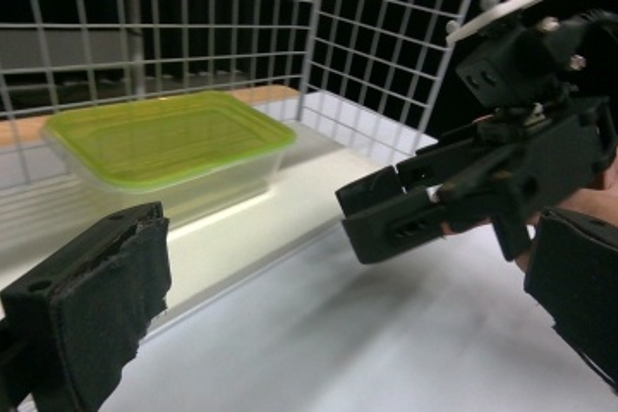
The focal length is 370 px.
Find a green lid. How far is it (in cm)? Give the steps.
Pixel: (150, 143)
Endpoints: (74, 155), (285, 125)
Size in pixels = sqrt((285 - 74)**2 + (155 - 125)**2) = 213 px
Real size ~ 14.7 cm
Depth = focal length * real size / size in pixels = 370 * 14.7 / 213 = 25.5 cm
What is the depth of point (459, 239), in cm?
33.5
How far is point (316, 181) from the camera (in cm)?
34.6
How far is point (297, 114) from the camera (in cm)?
45.2
